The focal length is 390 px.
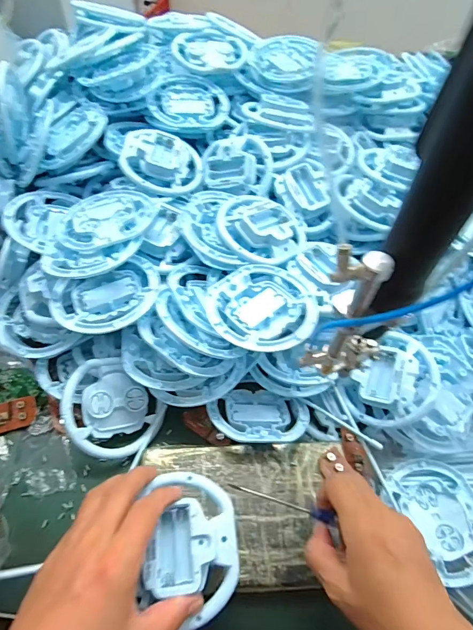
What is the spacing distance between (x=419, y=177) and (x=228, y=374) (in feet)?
0.878

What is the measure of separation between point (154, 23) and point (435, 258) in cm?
61.1

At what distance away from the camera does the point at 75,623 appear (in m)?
0.214

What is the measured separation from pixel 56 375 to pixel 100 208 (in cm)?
19.1

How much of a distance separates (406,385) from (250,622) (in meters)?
0.257

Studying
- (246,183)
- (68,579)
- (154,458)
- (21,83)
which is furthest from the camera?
(21,83)

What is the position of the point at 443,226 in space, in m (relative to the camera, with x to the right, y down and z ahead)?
(0.109, -0.047, 0.204)

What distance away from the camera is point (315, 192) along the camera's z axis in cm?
48.0

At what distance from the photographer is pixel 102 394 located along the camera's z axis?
0.388 metres

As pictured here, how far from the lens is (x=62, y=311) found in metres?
0.376

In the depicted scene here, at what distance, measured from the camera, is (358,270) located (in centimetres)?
22.0

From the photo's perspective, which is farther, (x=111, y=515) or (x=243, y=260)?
(x=243, y=260)

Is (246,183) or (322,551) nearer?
(322,551)

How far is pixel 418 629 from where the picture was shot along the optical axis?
239 mm

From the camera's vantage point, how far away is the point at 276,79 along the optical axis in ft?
1.707

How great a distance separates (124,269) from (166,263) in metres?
0.045

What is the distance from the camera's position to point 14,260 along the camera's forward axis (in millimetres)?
432

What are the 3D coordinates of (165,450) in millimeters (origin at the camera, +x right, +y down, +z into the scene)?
(-71, 135, 388)

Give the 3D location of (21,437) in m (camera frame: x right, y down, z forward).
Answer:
(-0.224, 0.128, 0.404)

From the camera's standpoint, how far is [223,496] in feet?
1.039

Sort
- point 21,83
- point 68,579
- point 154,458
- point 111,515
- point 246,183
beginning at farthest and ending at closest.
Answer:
point 21,83 > point 246,183 > point 154,458 > point 111,515 > point 68,579

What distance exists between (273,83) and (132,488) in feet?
1.712

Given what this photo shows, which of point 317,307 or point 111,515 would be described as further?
point 317,307
